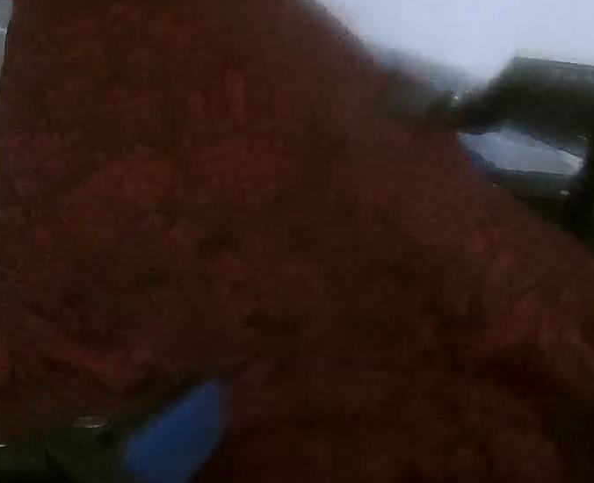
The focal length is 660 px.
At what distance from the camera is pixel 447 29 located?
59.8cm

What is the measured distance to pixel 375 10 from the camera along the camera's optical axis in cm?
56.3

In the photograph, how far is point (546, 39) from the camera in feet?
2.09

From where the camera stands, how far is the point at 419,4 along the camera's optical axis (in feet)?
1.87

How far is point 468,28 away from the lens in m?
0.60

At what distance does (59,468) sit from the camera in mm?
86

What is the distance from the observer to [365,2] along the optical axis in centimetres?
55.4

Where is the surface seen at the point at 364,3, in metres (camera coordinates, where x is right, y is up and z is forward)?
(0.055, 0.213, 0.553)

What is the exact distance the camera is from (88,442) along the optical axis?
3.69 inches

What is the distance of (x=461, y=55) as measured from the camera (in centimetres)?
62.5
